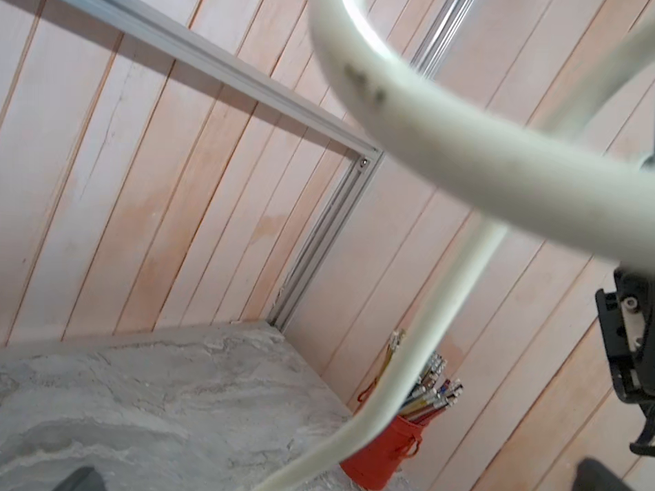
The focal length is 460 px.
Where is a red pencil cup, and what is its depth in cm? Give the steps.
Pixel: (373, 465)
Opposite edges: (355, 481), (421, 425)
Size in pixels = √((421 − 355)² + (481 − 425)²) = 87 px
Physical size ≈ 11.9 cm
Depth = focal length × physical size / size in pixels = 460 × 11.9 / 87 = 62.9 cm
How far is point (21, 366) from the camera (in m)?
0.502
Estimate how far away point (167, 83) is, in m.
0.525
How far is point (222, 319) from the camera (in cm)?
82.3
